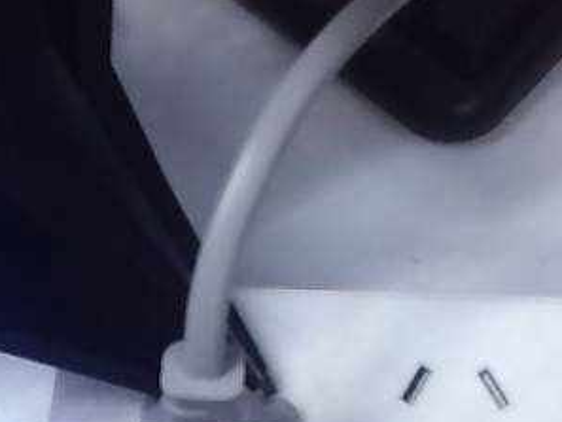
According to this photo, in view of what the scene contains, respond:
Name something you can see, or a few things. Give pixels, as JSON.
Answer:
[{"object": "thin white cable", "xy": [254, 190]}]

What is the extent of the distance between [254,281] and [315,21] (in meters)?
0.07

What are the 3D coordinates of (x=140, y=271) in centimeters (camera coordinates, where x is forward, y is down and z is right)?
(13.8, 1.0, -2.3)

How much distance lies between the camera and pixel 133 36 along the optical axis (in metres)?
0.24

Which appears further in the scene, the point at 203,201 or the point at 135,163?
the point at 203,201

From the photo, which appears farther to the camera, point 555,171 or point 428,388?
point 555,171

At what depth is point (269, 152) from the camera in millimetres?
133

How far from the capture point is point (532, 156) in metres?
0.21

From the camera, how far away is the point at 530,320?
17.8 cm

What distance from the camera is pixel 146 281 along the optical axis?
0.458 ft

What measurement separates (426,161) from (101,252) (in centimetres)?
10.7

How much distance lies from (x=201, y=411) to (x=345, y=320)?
52 millimetres

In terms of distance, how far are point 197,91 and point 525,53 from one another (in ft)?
0.27

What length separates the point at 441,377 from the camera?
0.562 ft

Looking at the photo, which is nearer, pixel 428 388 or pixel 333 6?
pixel 428 388

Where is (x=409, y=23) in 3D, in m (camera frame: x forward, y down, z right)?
(0.213, -0.045, 0.031)

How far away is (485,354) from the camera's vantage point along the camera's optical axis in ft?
0.57

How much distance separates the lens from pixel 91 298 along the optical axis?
0.444 ft
